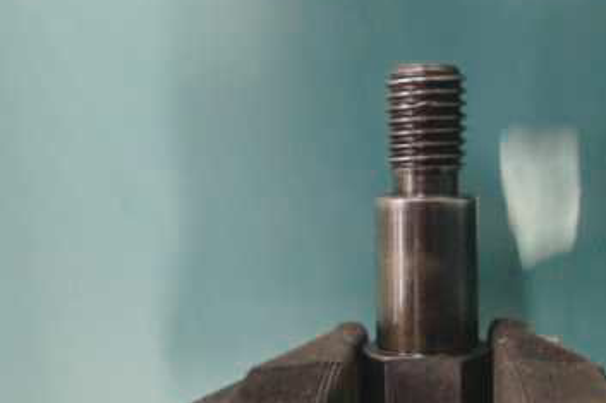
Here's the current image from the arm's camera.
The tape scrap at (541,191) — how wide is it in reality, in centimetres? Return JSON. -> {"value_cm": 1.2}
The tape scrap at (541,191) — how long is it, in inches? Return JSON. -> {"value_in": 0.8}
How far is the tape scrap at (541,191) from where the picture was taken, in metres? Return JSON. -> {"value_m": 0.179}
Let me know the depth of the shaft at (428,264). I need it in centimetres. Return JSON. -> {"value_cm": 15.4}
